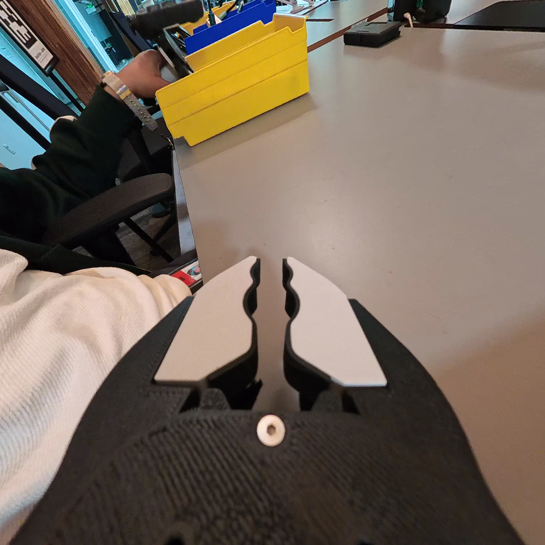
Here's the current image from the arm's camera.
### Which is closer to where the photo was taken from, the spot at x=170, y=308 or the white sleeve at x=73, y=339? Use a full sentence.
Comparing the spot at x=170, y=308 with the white sleeve at x=73, y=339, the nearer to the camera is the white sleeve at x=73, y=339.

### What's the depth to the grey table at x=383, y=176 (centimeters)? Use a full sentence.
The camera is separated from the grey table at x=383, y=176 by 26.1 cm.

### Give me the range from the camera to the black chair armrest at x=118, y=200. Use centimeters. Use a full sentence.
The black chair armrest at x=118, y=200 lies at roughly 36.3 cm from the camera.

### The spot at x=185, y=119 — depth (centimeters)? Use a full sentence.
The spot at x=185, y=119 appears at a camera distance of 42.0 cm.

